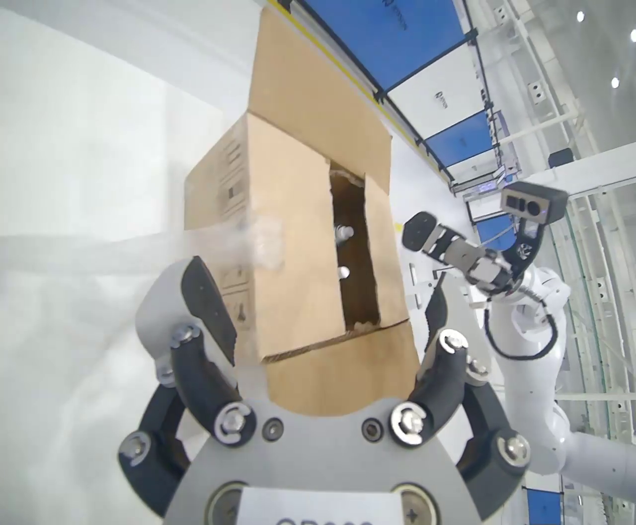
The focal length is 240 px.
**Please report the distance between the lens and the point at 370,17. Reply in plain English.**
Looks like 1.88 metres.

**In terms of distance from the camera, does the point at 412,41 exceed the point at 495,89? (yes/no)**
no

**Checking: how far is the point at 145,114 from the point at 207,314? Reply in plain English.**
I get 0.36 metres.

**What depth would a depth sensor at the camera report for the point at 207,314? Reply in plain English.**
It's 0.10 metres away.

**which is nearer, the point at 415,10 or the point at 305,343
Reply in plain English.**
The point at 305,343 is closer.

**depth of the point at 145,114
Reply in plain English.**
I'd estimate 0.30 metres.

**Tell me the distance between the point at 370,17 and the point at 412,41. Reply in plain English.**
approx 0.50 metres

